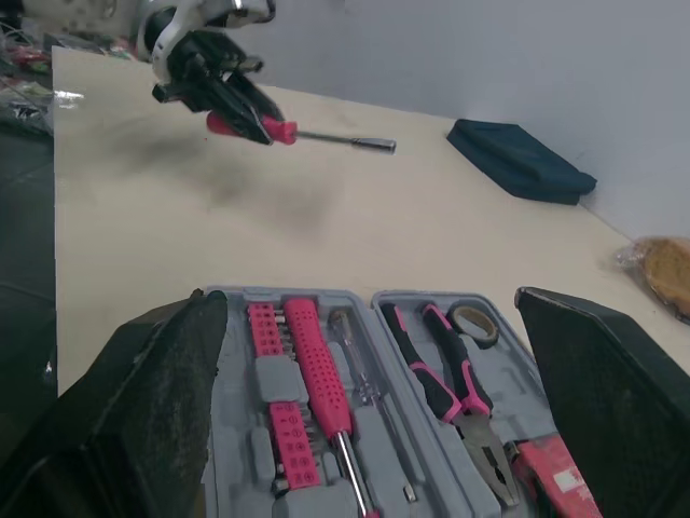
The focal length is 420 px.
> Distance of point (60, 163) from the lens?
I'd say 354 mm.
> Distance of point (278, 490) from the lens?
I'd say 195 mm.
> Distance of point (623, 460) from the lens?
I'd say 65 mm.
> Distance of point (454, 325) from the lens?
I'd say 333 mm.
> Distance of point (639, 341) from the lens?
I'd say 66 mm.
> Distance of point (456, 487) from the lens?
I'd say 220 mm.
